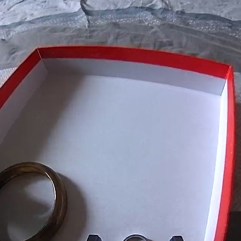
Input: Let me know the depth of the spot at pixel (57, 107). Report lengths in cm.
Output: 23.2 centimeters.
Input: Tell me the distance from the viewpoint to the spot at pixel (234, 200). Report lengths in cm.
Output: 14.8 centimeters.
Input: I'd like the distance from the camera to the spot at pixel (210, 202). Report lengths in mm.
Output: 150 millimeters.
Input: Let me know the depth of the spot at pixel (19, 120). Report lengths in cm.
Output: 22.7 centimeters.
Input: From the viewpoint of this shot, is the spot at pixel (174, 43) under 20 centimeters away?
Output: No.
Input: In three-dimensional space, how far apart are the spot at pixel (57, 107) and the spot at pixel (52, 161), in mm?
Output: 65 millimeters.
